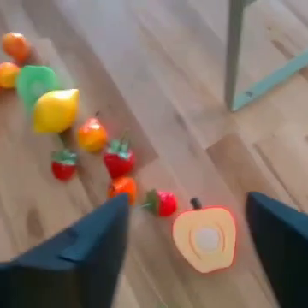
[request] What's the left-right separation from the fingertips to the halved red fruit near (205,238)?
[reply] Right by 2.3 centimeters
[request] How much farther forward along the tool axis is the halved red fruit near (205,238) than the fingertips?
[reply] 10.1 centimeters
